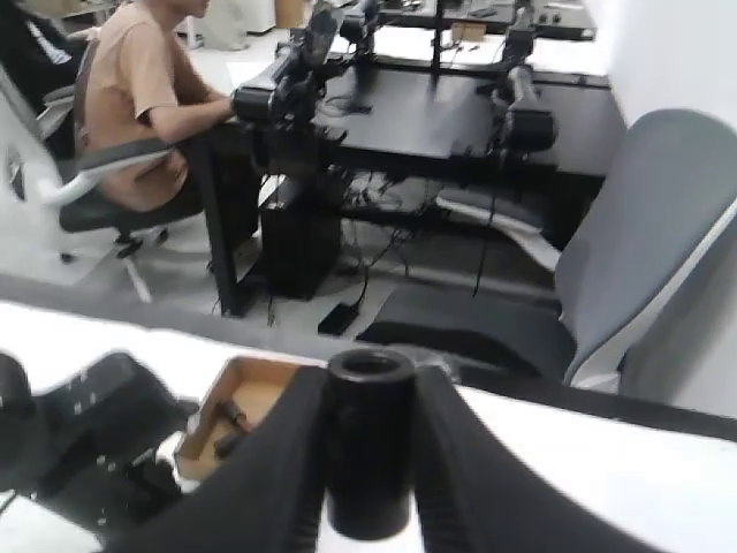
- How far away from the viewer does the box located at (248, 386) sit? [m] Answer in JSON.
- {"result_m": 0.71}
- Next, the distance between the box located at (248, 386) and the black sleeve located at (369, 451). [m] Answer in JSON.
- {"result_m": 0.64}
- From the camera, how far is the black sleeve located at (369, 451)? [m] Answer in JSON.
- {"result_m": 0.10}
